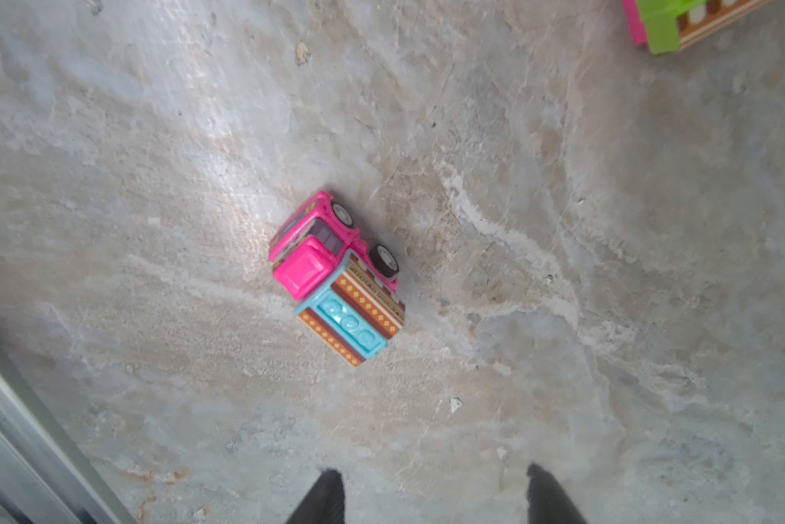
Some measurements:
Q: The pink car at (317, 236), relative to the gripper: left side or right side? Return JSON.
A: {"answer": "left"}
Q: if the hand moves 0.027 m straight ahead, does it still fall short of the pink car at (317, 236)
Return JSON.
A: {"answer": true}
